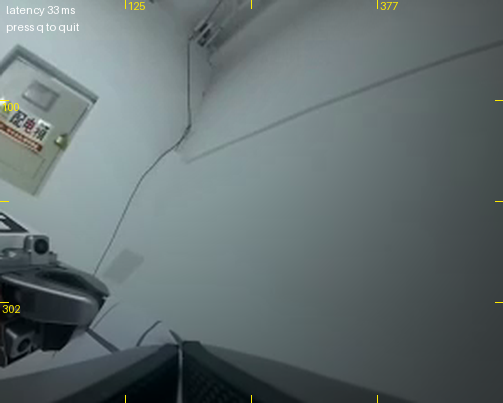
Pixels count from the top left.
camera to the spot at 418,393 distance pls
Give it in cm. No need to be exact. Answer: 33
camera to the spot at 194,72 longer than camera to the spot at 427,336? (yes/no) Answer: Yes.
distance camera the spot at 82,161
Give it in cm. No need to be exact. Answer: 108
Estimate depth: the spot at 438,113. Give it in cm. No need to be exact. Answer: 53
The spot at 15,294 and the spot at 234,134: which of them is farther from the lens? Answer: spot at 234,134
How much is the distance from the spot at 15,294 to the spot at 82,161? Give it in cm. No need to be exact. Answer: 109
